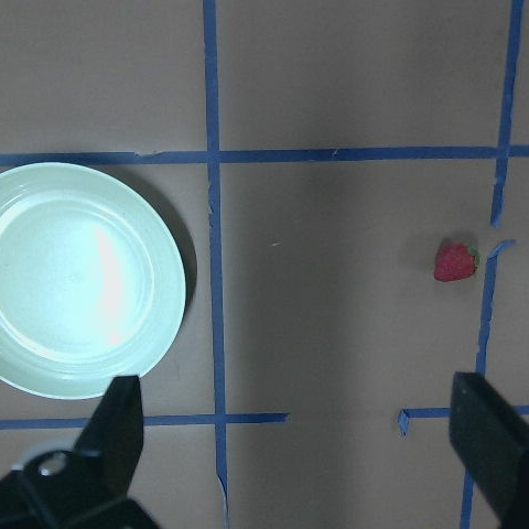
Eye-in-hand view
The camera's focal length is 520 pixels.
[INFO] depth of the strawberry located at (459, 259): 42.1 cm.
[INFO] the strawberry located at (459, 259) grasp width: 3.4 cm.
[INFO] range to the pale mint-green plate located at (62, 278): 43.9 cm.
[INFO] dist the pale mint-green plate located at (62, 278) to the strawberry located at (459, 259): 33.2 cm.
